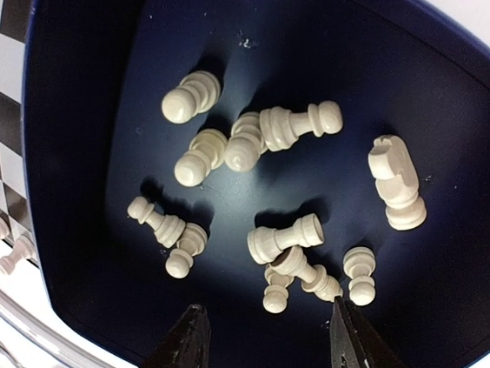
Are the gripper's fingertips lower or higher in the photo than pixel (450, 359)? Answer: higher
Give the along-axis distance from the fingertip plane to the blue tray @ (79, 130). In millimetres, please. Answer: 34 millimetres
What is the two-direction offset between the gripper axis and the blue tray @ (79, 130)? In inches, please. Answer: left: 2.9 inches, up: 2.2 inches
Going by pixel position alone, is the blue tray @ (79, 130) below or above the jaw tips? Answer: above
